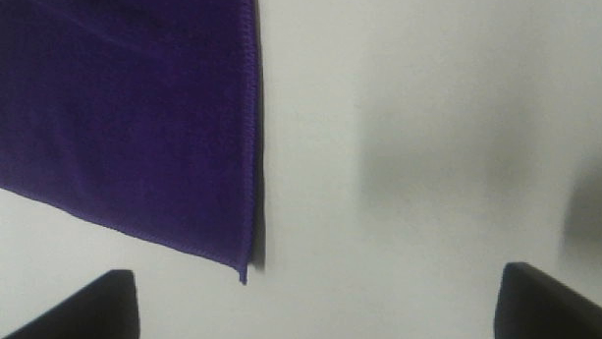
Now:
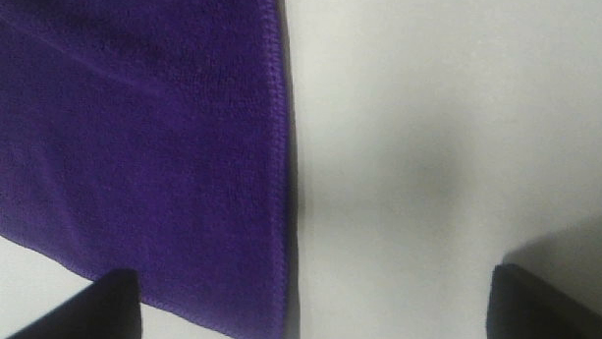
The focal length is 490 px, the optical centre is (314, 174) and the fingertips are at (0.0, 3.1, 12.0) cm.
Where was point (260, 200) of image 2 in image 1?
[235, 139]
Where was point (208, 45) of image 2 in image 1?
[198, 16]
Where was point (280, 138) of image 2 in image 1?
[251, 87]
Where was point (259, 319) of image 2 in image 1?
[233, 240]
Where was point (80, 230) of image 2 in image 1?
[86, 180]
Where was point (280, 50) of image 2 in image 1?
[252, 18]
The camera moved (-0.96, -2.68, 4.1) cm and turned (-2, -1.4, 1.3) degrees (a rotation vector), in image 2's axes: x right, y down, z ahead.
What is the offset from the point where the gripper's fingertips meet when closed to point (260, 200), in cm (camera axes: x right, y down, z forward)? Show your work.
In image 1: (235, 139)
Lens distortion: small
With the camera's turn undone = (235, 139) rotated by (2, 1.4, -1.3) degrees = (246, 124)
Disparity in y = 124 - 200 = -76 px
Pixels from centre = 124 - 174 = -50 px
Depth = (focal length · move down - pixels from centre · move ahead) / disparity = (490 · (-2.68) - (-50) · 4.1) / (-76) = (-1313.2 - (-205)) / (-76) = -1108.2 / (-76) = 14.6 cm
Right of the camera = (x - centre x) · depth / focal length = (260 - 314) · 14.6 / 490 = -1.6 cm
Down from the camera = (y - centre y) · depth / focal length = (200 - 174) · 14.6 / 490 = 0.8 cm
From the fingertips = (right, down, depth) - fingertips = (-1.6, 0.8, 14.6) - (0.0, 3.1, 12.0) = (-1.6, -2.3, 2.6) cm
Between the fingers? no
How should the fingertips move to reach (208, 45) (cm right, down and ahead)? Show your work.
In image 1: (198, 16)
Lens distortion: small
With the camera's turn undone = (198, 16) rotated by (2, 1.4, -1.3) degrees = (206, 0)
Disparity in y = 0 - 45 = -45 px
Pixels from centre = 0 - 174 = -174 px
Depth = (focal length · move down - pixels from centre · move ahead) / disparity = (490 · (-2.68) - (-174) · 4.1) / (-45) = (-1313.2 - (-713.4)) / (-45) = -599.8 / (-45) = 13.3 cm
Right of the camera = (x - centre x) · depth / focal length = (208 - 314) · 13.3 / 490 = -2.9 cm
Down from the camera = (y - centre y) · depth / focal length = (45 - 174) · 13.3 / 490 = -3.5 cm
From the fingertips = (right, down, depth) - fingertips = (-2.9, -3.5, 13.3) - (0.0, 3.1, 12.0) = (-2.9, -6.6, 1.3) cm
Between the fingers? no
